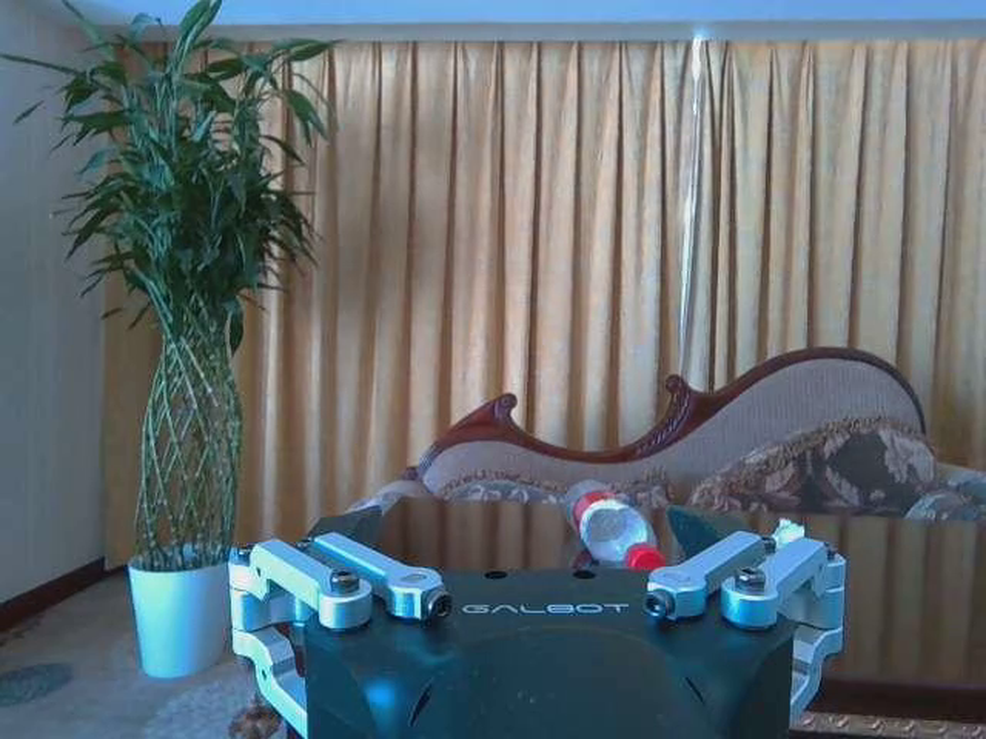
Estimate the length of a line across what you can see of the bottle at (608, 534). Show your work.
Physical size ≈ 6.5 cm
Edge pixels: (590, 553), (634, 509)
Apparent size = sqrt((634 - 590)^2 + (553 - 509)^2) = 62 px
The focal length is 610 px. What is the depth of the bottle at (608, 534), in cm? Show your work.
Depth = focal length * physical size / apparent size = 610 * 6.5 / 62 = 64.0 cm
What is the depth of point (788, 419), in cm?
190.7
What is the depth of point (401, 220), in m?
2.577
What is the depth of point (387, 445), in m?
2.631
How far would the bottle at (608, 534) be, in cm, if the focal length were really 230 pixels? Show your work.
Depth = focal length * physical size / apparent size = 230 * 6.5 / 62 = 24.1 cm
